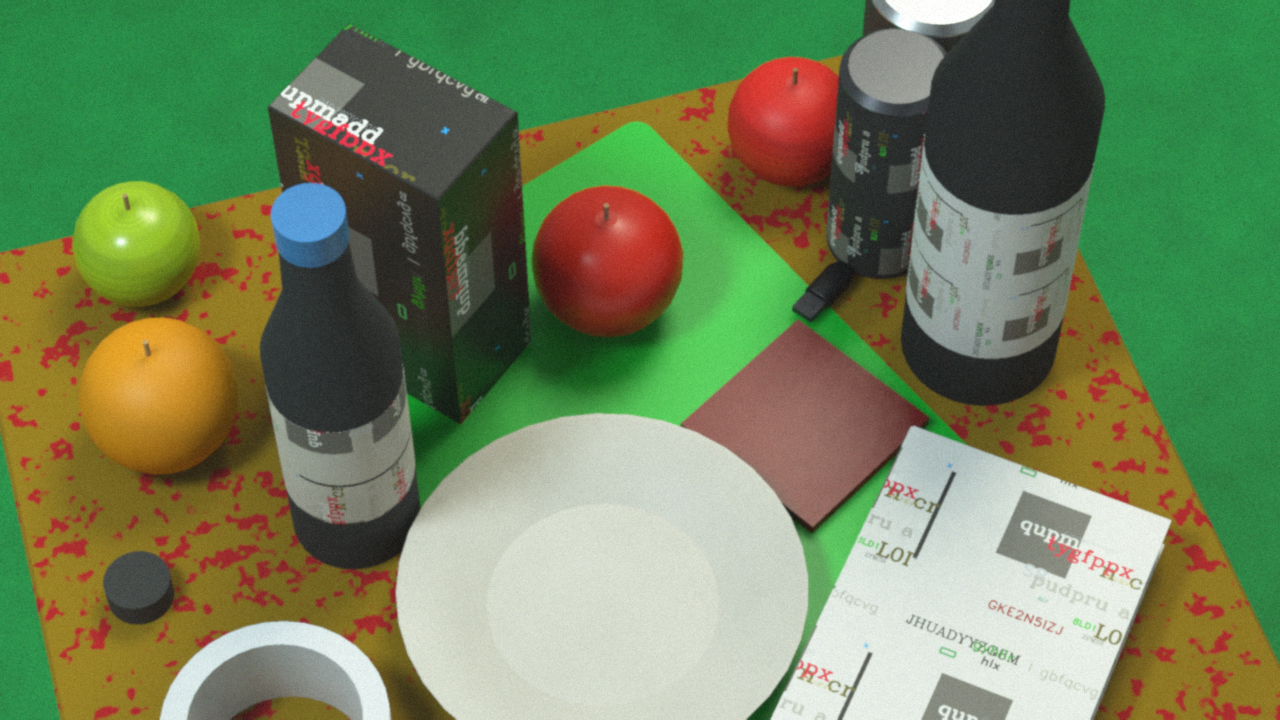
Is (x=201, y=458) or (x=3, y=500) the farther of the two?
(x=3, y=500)

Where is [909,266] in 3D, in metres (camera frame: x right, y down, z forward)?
(0.127, -0.044, 1.368)

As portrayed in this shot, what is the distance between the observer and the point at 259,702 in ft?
4.284

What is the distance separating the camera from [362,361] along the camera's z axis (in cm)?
122.4

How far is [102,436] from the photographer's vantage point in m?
1.338

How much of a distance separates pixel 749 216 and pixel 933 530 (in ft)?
0.709

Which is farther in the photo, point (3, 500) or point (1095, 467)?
point (3, 500)

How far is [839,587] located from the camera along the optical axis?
1.311m

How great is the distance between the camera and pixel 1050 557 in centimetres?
131.9

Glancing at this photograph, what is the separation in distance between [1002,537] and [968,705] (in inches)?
3.49

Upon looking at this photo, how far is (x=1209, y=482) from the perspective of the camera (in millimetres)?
2464

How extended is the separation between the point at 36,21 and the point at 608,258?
5.026 ft

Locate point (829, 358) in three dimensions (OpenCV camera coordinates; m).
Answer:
(0.091, -0.001, 1.402)

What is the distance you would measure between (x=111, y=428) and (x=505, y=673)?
21.4cm

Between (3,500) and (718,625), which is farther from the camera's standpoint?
(3,500)

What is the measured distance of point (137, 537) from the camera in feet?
4.447

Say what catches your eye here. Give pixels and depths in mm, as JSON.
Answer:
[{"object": "bottle", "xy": [336, 391], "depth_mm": 1227}, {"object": "tile", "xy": [808, 423], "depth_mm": 1380}]

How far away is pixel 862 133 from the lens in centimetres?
134.9
